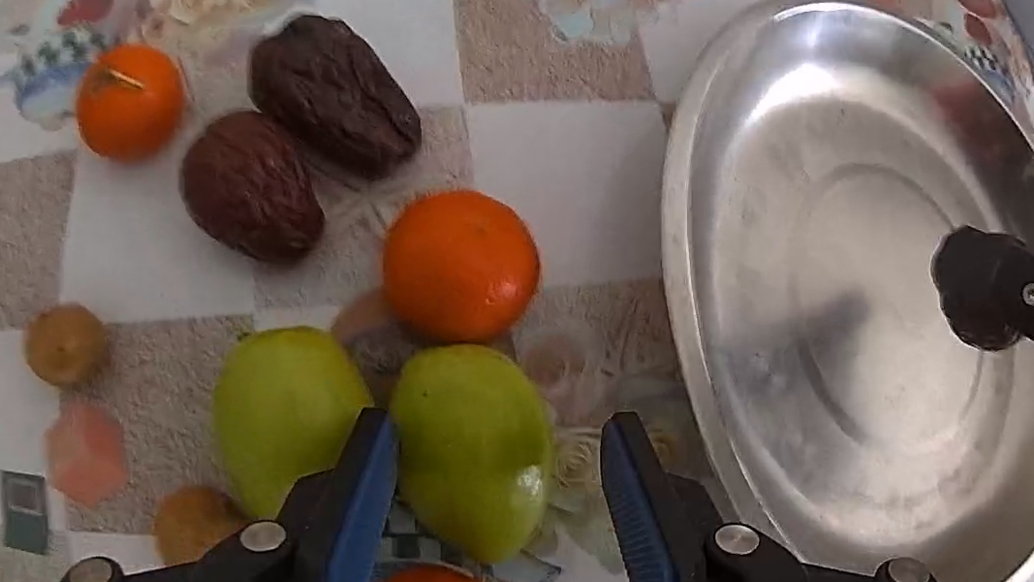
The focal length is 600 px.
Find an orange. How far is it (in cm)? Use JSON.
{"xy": [459, 261], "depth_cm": 13.8}
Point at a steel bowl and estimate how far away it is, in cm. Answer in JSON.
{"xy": [835, 139], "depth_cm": 20.3}
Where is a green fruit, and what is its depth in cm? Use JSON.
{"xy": [475, 440], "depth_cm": 12.4}
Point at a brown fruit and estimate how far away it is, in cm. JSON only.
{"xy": [66, 339], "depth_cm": 12.9}
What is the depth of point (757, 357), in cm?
17.3
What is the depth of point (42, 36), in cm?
17.1
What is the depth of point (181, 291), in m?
0.16
